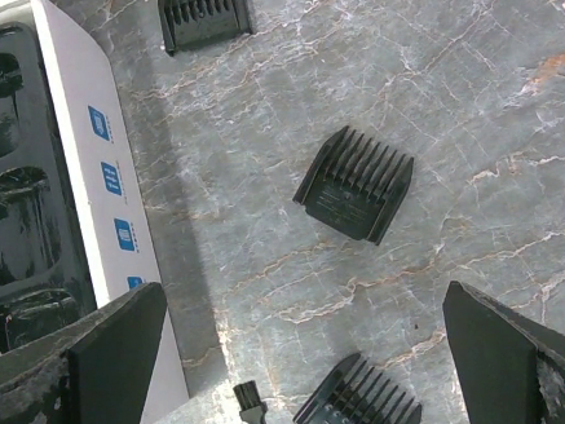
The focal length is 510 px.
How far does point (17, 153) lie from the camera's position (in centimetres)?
24.3

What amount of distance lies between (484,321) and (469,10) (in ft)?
0.667

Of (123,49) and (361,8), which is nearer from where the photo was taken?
(361,8)

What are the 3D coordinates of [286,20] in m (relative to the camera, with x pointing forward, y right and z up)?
(0.283, 0.002, 0.106)

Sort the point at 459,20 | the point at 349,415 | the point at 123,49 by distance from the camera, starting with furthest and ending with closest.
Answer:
the point at 123,49, the point at 459,20, the point at 349,415

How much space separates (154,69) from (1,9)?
0.077 metres

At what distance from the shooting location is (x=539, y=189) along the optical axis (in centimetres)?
24.3

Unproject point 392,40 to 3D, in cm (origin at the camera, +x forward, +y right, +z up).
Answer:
(26.9, 5.9, 9.1)

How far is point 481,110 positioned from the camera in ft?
0.834

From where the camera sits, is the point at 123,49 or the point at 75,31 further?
the point at 123,49

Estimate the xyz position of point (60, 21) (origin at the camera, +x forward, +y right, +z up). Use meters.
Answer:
(0.254, -0.108, 0.093)

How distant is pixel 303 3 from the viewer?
282 millimetres

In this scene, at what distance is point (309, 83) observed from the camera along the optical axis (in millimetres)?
275

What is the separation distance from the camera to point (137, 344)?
0.425 feet

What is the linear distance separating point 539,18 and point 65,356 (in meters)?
0.267

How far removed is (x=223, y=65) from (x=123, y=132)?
0.067m

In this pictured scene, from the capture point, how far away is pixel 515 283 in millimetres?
239

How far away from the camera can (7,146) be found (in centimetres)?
26.2

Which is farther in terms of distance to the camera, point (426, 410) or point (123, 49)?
point (123, 49)

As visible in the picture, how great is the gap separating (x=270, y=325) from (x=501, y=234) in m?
0.125

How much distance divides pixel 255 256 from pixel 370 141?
8.5 cm

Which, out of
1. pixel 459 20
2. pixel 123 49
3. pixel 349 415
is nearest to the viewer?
pixel 349 415

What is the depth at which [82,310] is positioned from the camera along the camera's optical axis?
0.225 m
